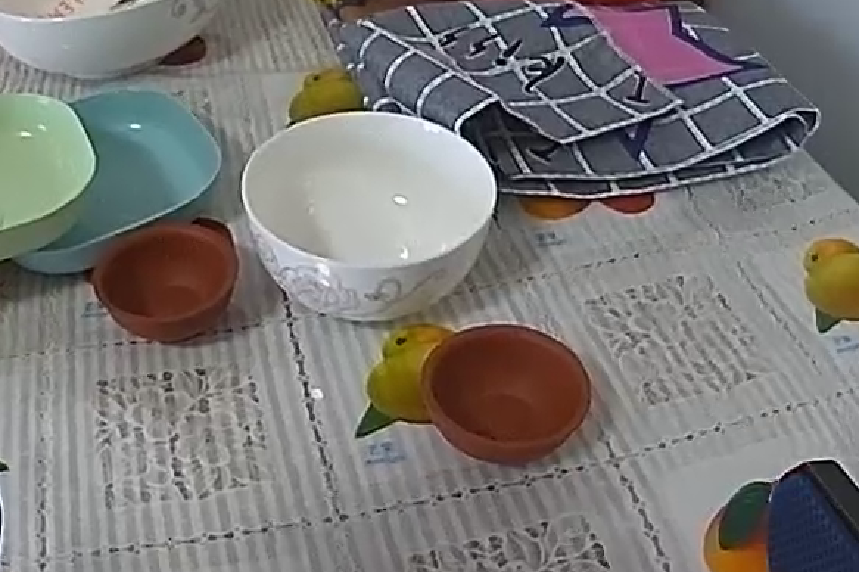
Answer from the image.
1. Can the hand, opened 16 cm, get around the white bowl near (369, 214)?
Yes.
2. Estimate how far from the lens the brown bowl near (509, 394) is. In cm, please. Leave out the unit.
39.2
